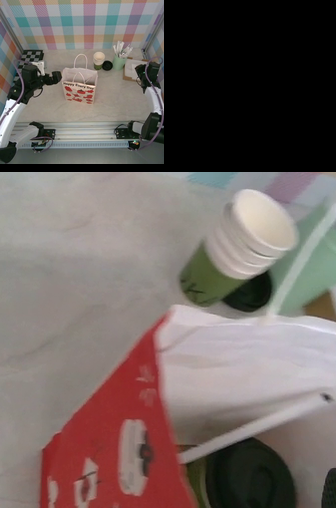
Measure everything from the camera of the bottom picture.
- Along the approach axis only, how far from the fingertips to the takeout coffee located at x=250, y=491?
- 15.9 cm
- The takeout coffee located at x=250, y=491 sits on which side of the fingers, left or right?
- right
